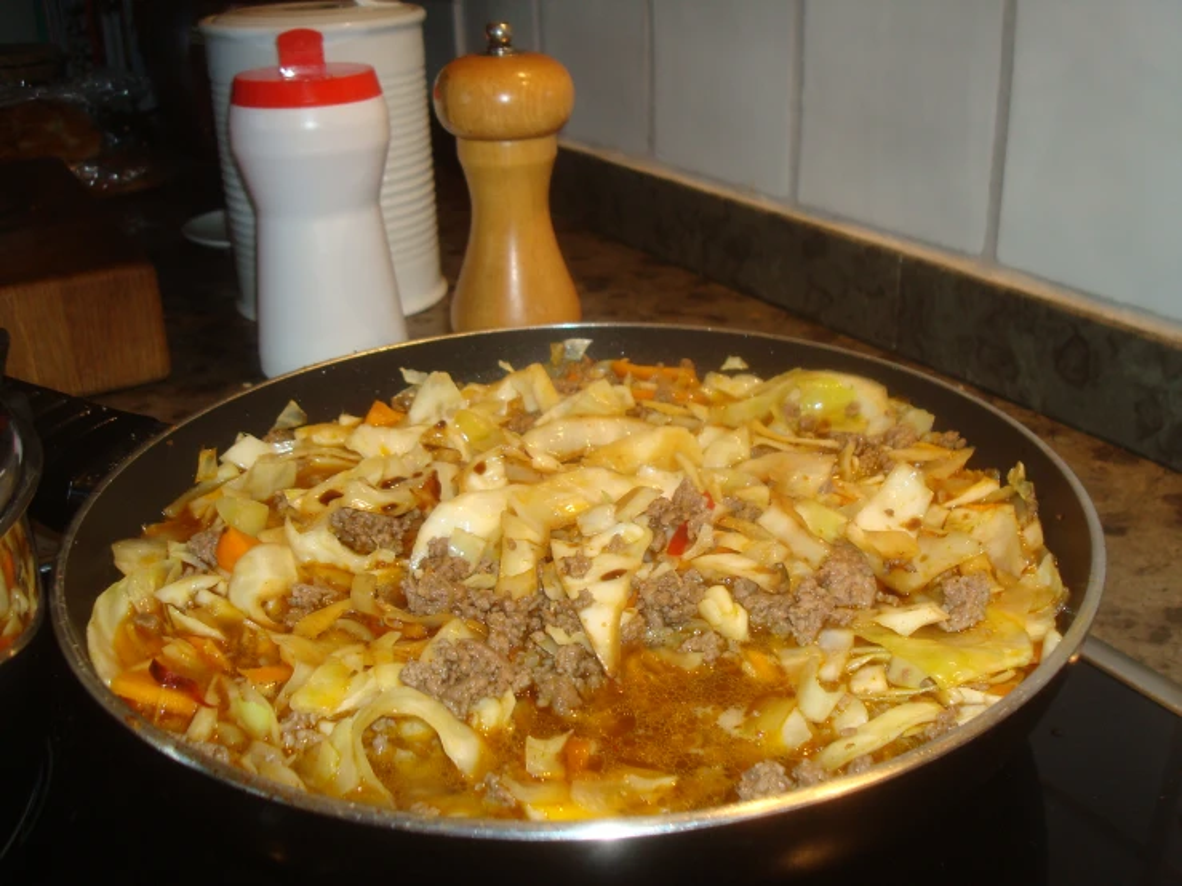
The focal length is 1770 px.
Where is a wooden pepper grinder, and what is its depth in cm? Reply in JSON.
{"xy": [507, 183], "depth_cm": 77.0}
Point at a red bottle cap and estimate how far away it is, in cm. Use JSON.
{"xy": [304, 77], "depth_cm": 72.8}
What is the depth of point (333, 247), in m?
0.762
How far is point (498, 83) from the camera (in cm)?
73.0
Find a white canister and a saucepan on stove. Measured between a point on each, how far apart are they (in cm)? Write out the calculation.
White canister: pixel (315, 205), depth: about 75.2 cm
Saucepan on stove: pixel (579, 837), depth: about 47.0 cm
Gap in the image plane: about 23.5 cm
Depth gap = 75.2 - 47.0 = 28.2 cm
Straight-line distance = sqrt(gap in the image plane^2 + depth gap^2) = sqrt(23.5^2 + 28.2^2) = 36.7 cm
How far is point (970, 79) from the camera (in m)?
0.734
